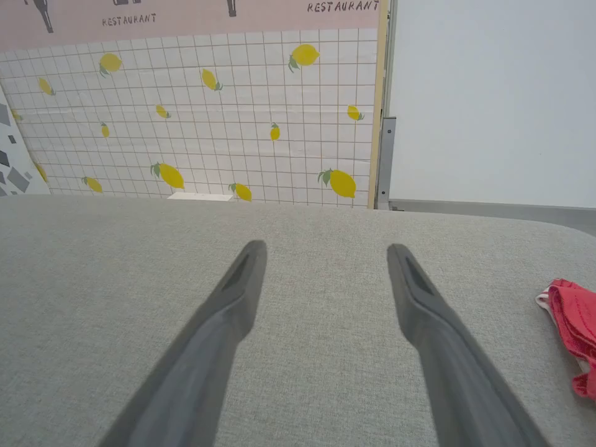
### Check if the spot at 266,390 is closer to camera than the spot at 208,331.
No.

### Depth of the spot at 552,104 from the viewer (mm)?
About 870 mm.

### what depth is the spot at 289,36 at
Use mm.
About 792 mm.

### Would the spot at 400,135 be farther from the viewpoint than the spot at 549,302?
Yes.

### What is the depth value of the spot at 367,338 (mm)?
About 239 mm.

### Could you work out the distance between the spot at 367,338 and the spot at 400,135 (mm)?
About 918 mm.

